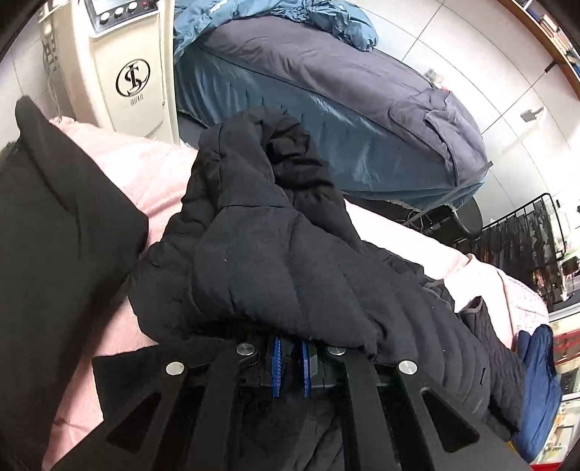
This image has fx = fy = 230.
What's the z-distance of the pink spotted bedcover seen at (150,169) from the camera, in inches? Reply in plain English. The pink spotted bedcover seen at (150,169) sits 11.3 in from the camera.
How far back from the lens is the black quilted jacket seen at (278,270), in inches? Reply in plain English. The camera sees the black quilted jacket seen at (278,270) at a depth of 3.9 in.
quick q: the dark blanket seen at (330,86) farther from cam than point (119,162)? yes
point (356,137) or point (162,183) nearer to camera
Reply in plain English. Between point (356,137) and point (162,183), the one more in the foreground is point (162,183).
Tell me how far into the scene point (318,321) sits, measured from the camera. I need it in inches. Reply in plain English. From the lens, point (318,321) is about 3.3 in away.
